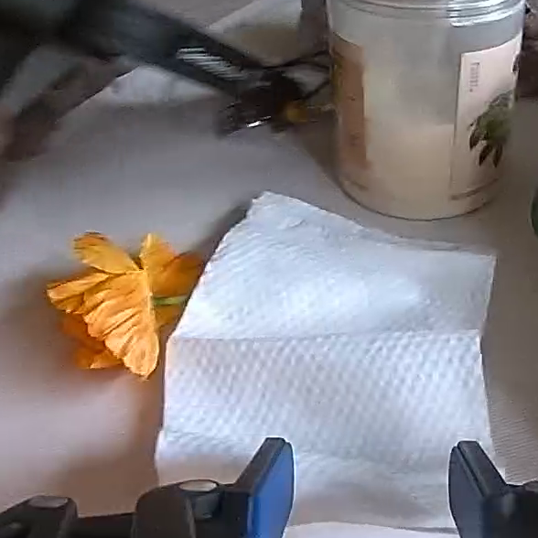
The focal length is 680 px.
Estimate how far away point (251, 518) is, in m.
0.100
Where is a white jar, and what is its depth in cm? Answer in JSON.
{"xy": [427, 5], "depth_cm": 21.0}
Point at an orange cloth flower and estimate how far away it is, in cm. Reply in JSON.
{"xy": [117, 306], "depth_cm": 20.5}
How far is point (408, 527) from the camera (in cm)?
18.3
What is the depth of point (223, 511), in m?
0.099
